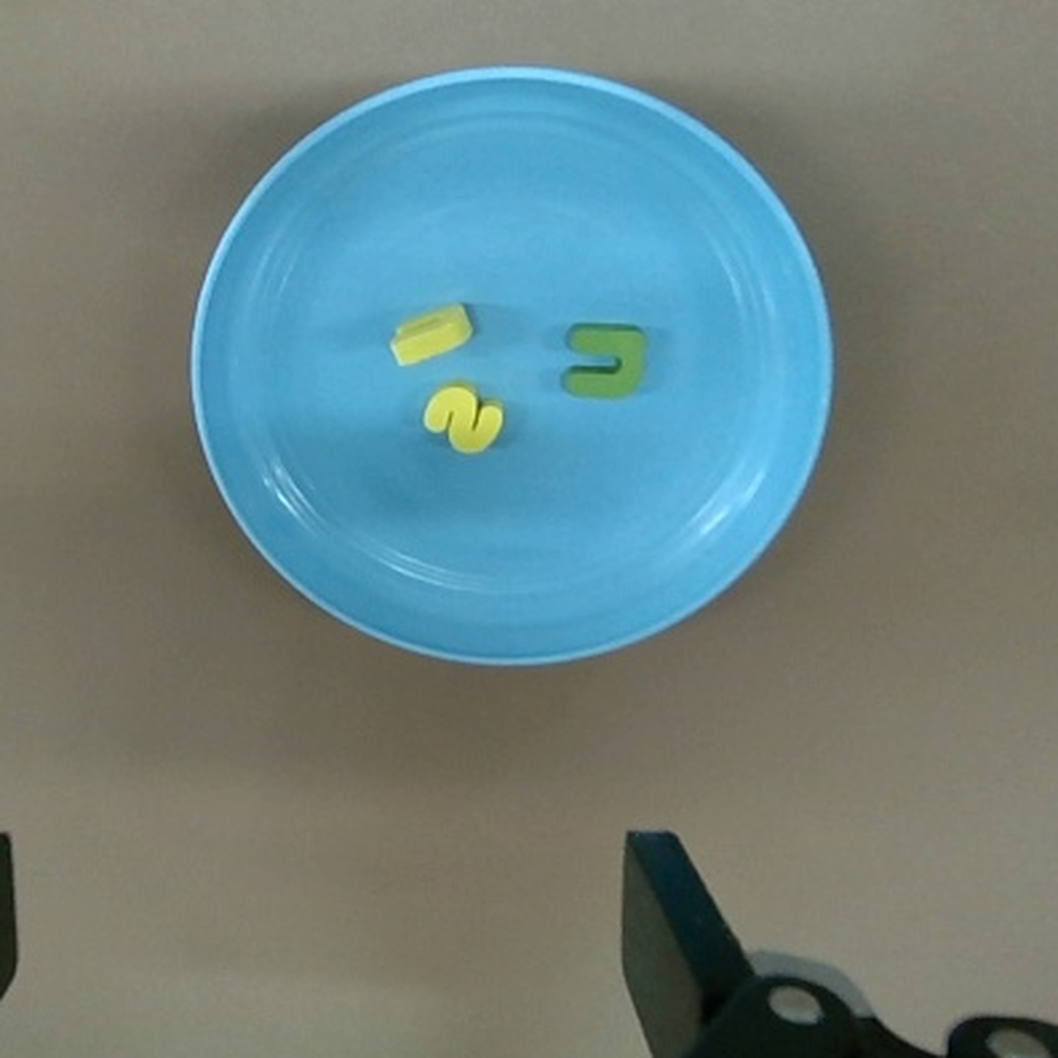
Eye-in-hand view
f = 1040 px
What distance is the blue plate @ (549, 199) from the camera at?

About 31.4 cm.

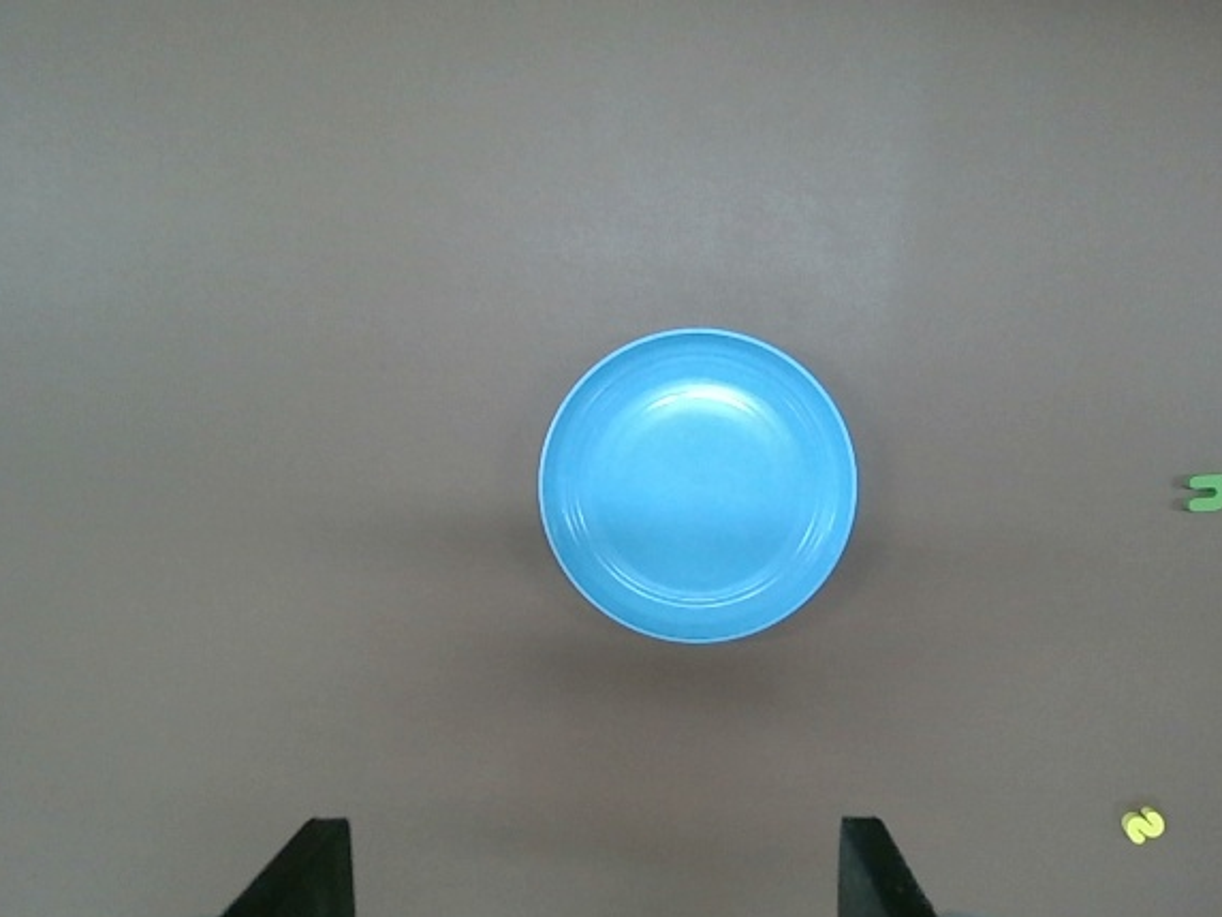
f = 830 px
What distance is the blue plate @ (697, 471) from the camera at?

About 53.1 cm.

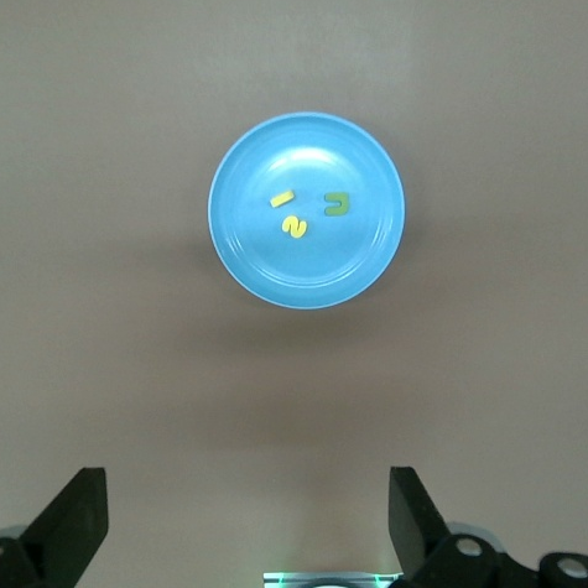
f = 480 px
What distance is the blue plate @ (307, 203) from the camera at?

About 49.7 cm.

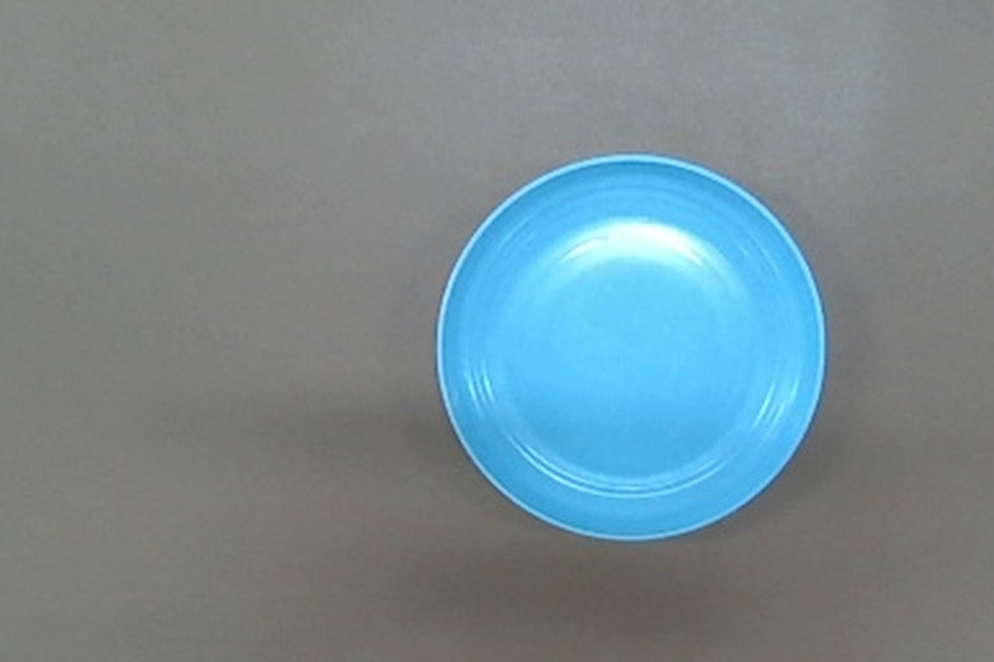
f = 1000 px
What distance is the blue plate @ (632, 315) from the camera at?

About 52.2 cm.

